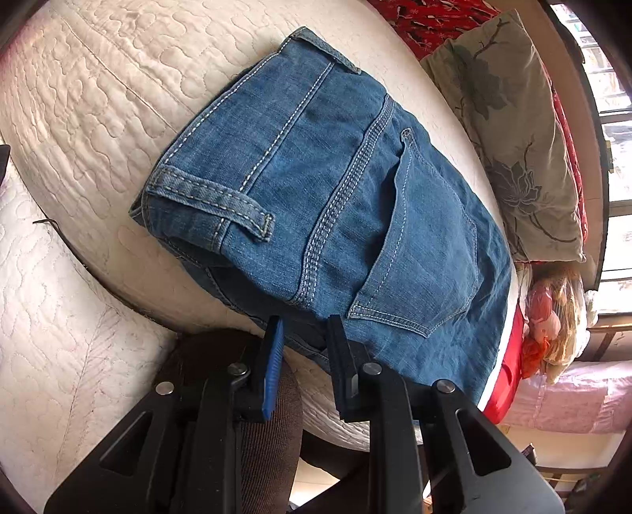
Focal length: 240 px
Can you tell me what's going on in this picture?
An open black gripper reaches toward a folded piece of blue denim clothing on a cream quilted surface, with a floral pillow, red fabric and a window in the background.
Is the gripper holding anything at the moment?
No, its jaws are open and don't appear to be gripping anything.
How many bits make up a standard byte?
Eight bits
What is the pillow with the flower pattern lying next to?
It is next to the quilted cream surface, in front of the window.
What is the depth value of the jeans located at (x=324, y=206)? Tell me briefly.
Maybe 13.0 centimetres.
